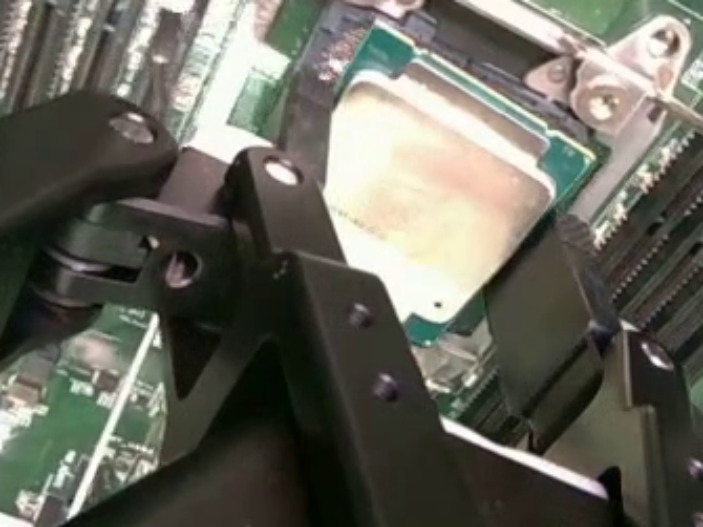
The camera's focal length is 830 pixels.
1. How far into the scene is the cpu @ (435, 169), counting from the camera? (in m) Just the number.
0.146
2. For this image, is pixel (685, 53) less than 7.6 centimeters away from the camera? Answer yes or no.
no
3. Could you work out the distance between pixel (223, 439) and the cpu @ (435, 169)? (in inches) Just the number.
3.2
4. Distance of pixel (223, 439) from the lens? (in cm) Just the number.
7.7
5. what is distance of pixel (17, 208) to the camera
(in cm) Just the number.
8.5
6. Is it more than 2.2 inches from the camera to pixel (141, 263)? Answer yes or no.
yes
